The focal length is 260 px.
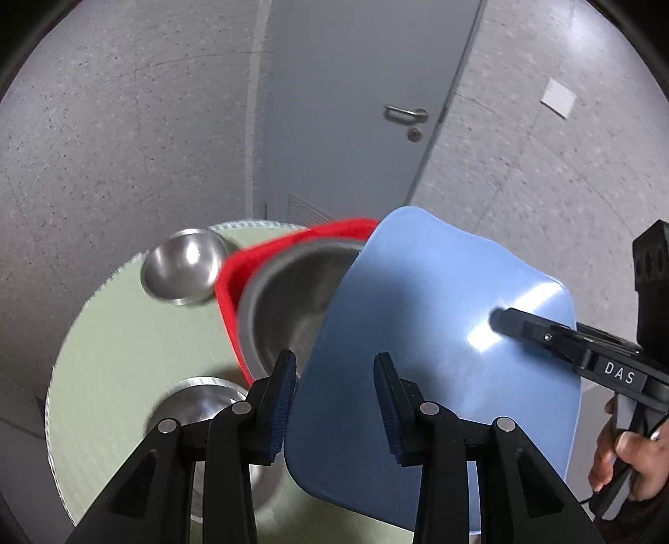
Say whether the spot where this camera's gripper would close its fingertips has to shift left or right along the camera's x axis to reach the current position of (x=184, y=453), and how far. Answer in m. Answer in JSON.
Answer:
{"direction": "left", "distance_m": 0.046}

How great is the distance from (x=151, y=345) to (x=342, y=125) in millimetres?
860

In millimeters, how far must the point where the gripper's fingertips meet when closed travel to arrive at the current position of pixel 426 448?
76

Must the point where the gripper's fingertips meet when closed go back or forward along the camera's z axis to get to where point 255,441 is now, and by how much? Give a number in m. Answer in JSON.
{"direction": "back", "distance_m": 0.068}

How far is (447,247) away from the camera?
0.169 m

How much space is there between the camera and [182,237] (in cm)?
37.3

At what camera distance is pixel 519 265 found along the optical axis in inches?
6.87

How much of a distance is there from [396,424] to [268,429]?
3.8 centimetres

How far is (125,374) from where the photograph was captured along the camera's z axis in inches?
9.75

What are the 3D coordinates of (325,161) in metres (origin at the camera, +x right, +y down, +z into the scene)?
(-0.042, -0.498, 0.908)

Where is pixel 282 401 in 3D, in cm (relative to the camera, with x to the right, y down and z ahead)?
(-1.9, 3.8, 8.3)

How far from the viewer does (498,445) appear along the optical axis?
2.07 inches

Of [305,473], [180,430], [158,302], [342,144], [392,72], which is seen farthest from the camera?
[342,144]

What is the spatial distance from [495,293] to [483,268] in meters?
0.022

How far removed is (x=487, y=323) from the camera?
169 millimetres

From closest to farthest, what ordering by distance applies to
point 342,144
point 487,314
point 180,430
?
point 180,430 < point 487,314 < point 342,144

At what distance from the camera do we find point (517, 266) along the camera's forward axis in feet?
0.572

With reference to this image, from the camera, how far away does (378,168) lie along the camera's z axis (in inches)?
31.25

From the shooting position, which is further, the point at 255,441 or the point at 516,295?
the point at 516,295

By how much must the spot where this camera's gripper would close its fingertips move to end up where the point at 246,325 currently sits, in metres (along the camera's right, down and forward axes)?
(-0.074, -0.006, 0.075)

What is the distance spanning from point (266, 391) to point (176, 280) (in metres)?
0.357

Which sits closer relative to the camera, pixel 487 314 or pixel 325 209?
pixel 487 314

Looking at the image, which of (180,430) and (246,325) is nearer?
(180,430)

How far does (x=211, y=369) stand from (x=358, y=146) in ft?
2.657

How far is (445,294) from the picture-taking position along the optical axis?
6.50 inches

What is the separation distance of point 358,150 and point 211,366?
0.803m

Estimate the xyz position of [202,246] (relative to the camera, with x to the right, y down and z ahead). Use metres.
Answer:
(-0.222, -0.075, 0.386)
